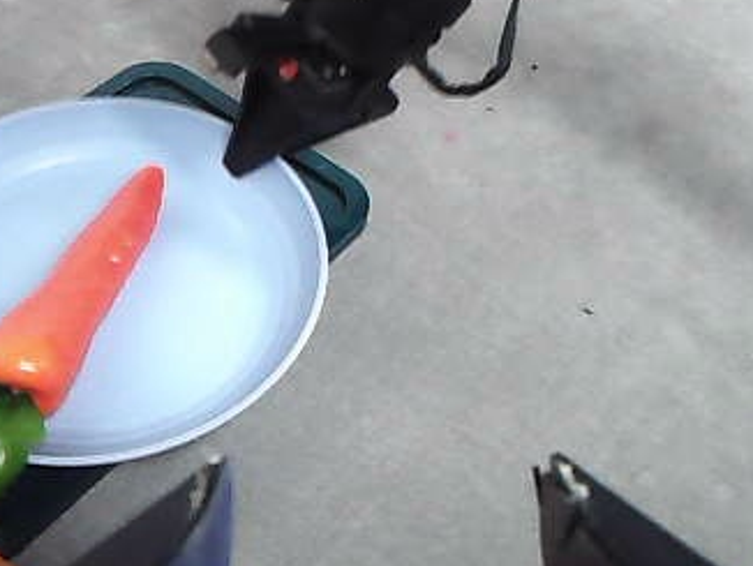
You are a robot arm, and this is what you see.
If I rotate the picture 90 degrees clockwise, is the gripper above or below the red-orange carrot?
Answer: below
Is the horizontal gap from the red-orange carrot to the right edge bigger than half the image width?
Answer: yes
